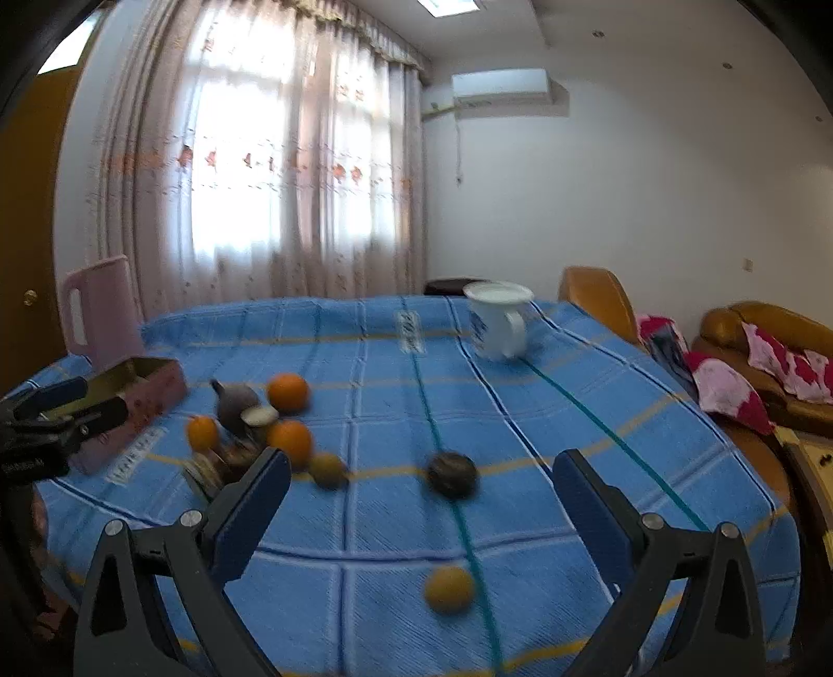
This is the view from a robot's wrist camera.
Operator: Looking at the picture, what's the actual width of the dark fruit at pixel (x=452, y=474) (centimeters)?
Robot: Close to 3.8cm.
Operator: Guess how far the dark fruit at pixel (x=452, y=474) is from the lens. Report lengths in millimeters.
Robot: It's 210mm away.
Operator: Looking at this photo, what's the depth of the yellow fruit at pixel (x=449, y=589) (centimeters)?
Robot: Roughly 12.9cm from the viewpoint.
